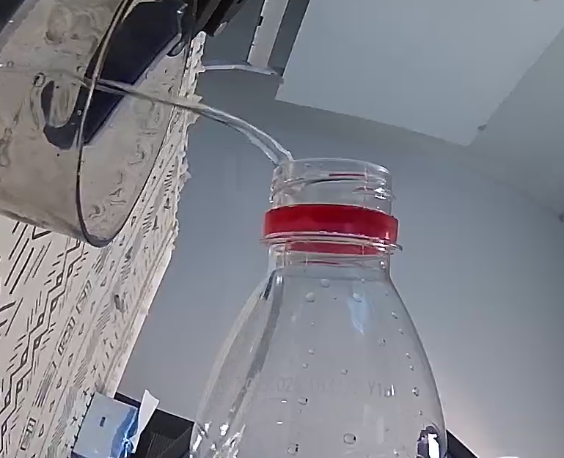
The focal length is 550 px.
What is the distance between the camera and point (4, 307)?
35.9 centimeters.

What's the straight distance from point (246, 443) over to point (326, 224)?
4.4 centimeters.

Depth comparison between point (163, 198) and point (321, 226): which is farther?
Point (163, 198).

